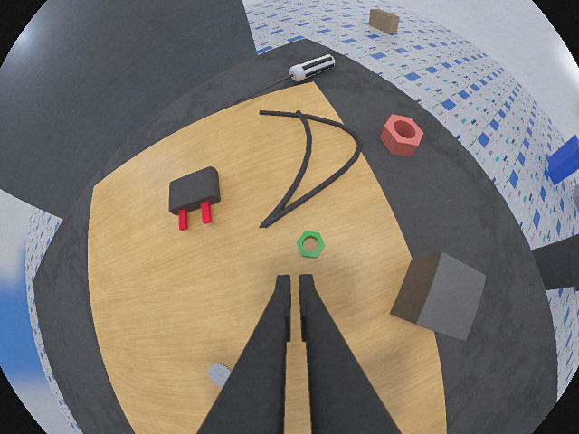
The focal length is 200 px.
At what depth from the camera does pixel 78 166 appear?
324 millimetres

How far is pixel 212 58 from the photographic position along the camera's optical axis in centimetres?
37.1

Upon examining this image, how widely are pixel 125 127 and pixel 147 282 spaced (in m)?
0.473

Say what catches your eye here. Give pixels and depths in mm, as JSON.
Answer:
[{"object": "plug", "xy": [194, 194], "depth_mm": 142}, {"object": "block", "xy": [440, 295], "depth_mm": 78}, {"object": "coin", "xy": [219, 373], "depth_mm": 111}, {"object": "nut", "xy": [310, 237], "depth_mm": 133}, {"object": "screwdriver", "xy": [301, 71], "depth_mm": 175}]

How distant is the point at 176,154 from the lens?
17.9cm

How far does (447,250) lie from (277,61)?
287 mm

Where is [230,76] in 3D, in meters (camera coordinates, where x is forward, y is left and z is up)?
(0.216, 0.078, 0.186)

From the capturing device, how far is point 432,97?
1083 mm

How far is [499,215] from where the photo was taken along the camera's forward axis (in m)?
0.120

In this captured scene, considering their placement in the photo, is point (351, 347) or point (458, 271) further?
point (351, 347)

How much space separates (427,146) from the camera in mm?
150

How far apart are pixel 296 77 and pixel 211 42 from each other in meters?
0.365

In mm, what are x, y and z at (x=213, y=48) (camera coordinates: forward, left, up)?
(348, 186, 411)

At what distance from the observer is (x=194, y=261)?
14.1 cm

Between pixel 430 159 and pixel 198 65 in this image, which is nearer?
pixel 430 159

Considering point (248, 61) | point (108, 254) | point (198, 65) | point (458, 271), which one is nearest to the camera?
point (458, 271)

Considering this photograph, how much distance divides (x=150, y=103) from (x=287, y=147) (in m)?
0.463

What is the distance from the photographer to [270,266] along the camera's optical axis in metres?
0.134
